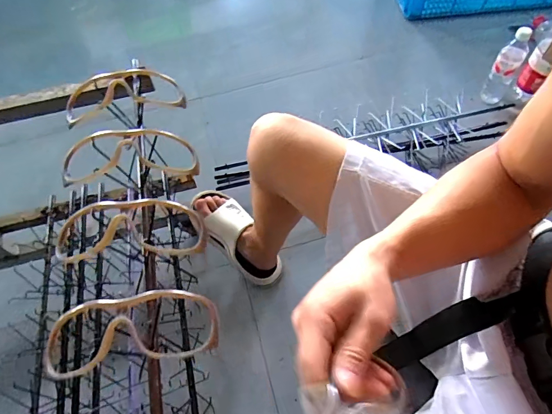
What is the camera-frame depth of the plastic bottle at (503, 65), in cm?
102.7
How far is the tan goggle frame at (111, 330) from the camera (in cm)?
30.3
